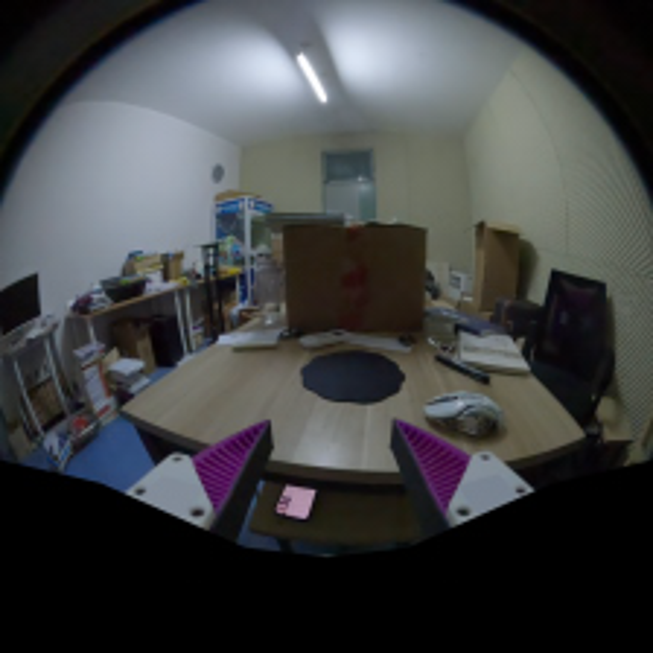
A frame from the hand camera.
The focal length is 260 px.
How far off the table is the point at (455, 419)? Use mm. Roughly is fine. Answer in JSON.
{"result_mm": 20}

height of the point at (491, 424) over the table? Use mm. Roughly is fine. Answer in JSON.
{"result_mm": 16}

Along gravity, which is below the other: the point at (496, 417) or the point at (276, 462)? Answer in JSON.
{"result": "point at (276, 462)"}

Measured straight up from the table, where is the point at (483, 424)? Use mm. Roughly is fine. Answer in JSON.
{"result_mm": 19}

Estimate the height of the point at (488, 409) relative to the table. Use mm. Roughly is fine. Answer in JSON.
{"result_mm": 36}

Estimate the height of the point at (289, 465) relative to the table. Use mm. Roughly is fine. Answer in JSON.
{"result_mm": 0}

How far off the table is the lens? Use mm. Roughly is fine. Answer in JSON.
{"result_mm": 234}

